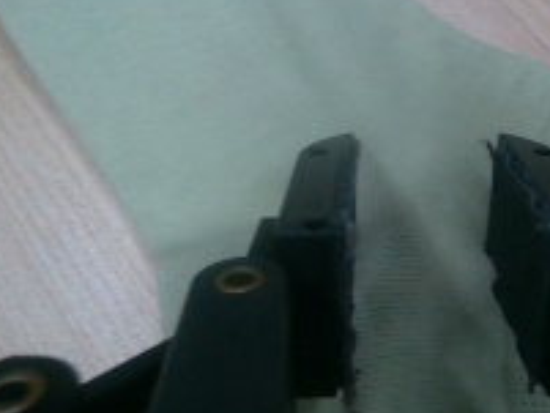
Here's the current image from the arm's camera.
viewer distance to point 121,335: 4.5 inches
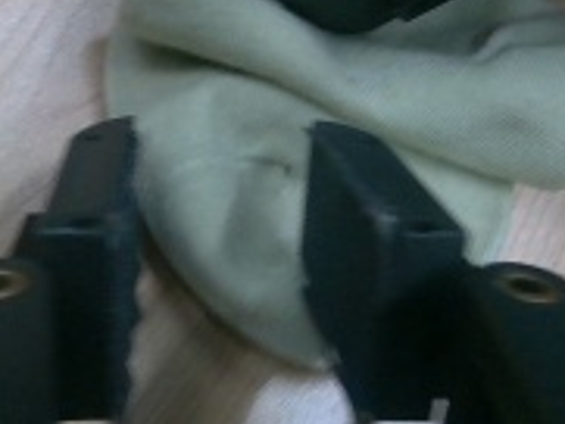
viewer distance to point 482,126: 4.7 inches
